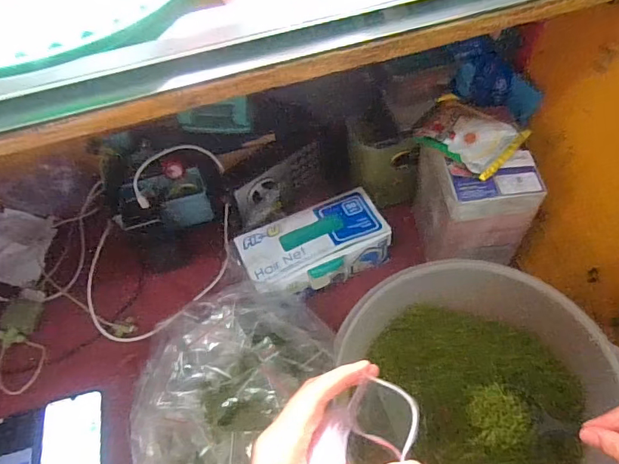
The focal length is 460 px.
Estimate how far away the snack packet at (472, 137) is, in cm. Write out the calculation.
Edge pixels: (428, 109), (509, 158)
True span ≈ 11.7 cm
Apparent span = √((509 - 428)² + (158 - 109)²) = 95 px
Depth = focal length · true span / apparent span = 460 · 11.7 / 95 = 56.7 cm
